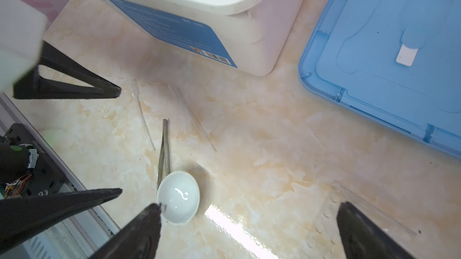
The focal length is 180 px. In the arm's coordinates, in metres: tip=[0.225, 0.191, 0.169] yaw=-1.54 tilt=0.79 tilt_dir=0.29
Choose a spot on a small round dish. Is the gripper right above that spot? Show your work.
Small round dish: at (178, 190)
Spot straight below the gripper: (276, 185)
Gap right in the image: about -0.145 m
Gap up in the image: about -0.010 m
Image right, in the arm's axes = (cos(yaw), sin(yaw)) = (cos(-1.54), sin(-1.54)) = (0.031, -1.000)
Image up, in the arm's axes = (-sin(yaw), cos(yaw)) = (1.000, 0.031)
Move = gap right * image right + gap up * image up = -0.145 * (0.031, -1.000) + (-0.010) * (1.000, 0.031) = (-0.014, 0.145) m
Goal = tip + move = (0.225, 0.191) + (-0.014, 0.145) = (0.211, 0.336) m
Distance to move = sqrt((-0.014)^2 + 0.145^2) = 0.146 m
Lined up (within 0.02 m)? 0.146 >= 0.02, so no
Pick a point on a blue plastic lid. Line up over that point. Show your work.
Blue plastic lid: at (406, 56)
Spot straight below the gripper: (276, 185)
Gap right in the image: about 0.178 m
Gap up in the image: about 0.152 m
Image right, in the arm's axes = (cos(yaw), sin(yaw)) = (cos(-1.54), sin(-1.54)) = (0.031, -1.000)
Image up, in the arm's axes = (-sin(yaw), cos(yaw)) = (1.000, 0.031)
Move = gap right * image right + gap up * image up = 0.178 * (0.031, -1.000) + 0.152 * (1.000, 0.031) = (0.158, -0.173) m
Goal = tip + move = (0.225, 0.191) + (0.158, -0.173) = (0.383, 0.018) m
Distance to move = sqrt(0.158^2 + (-0.173)^2) = 0.234 m
Lined up before moving (within 0.02 m)? 0.234 >= 0.02, so no
